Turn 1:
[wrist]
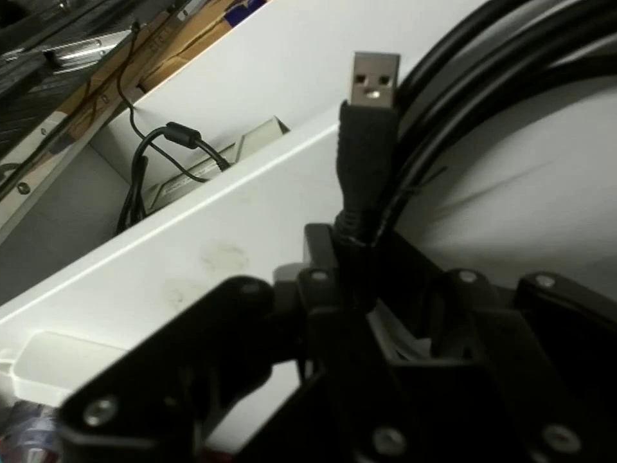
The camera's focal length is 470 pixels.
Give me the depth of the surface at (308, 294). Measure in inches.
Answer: 4.5 in
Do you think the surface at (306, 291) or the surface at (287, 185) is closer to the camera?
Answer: the surface at (306, 291)
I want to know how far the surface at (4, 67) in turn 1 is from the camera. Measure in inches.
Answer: 26.1 in
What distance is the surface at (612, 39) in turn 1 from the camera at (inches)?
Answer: 5.1 in
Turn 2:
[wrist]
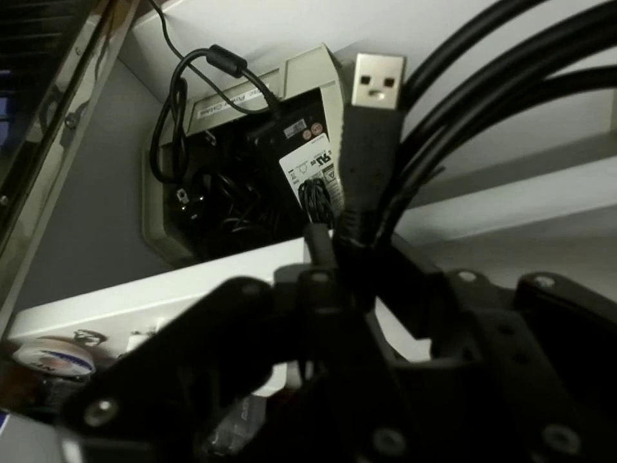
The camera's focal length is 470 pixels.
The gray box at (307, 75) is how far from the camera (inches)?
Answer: 16.3 in
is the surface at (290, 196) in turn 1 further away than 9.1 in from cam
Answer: no
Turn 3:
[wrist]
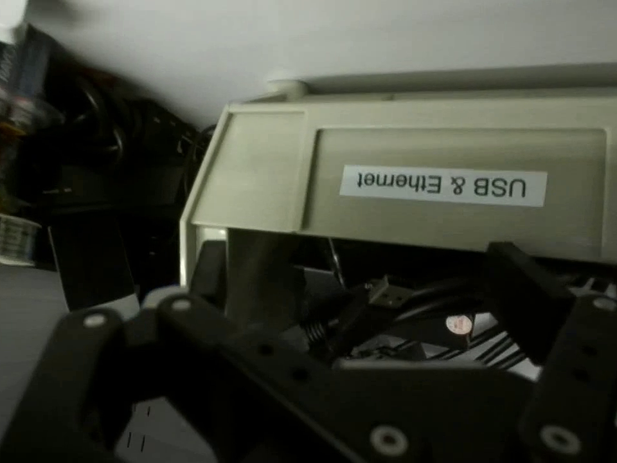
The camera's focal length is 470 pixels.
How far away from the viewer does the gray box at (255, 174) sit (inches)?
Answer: 8.4 in
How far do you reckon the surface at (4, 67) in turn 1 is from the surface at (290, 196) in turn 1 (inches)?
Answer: 27.9 in
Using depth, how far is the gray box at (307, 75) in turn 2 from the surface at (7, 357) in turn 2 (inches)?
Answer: 12.4 in
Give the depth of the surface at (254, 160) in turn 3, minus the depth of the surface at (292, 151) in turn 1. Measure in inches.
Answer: 2.7 in
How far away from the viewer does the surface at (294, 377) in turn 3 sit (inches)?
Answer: 3.3 in
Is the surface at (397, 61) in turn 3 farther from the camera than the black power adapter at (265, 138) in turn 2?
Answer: no
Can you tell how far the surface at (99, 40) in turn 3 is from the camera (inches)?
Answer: 9.0 in
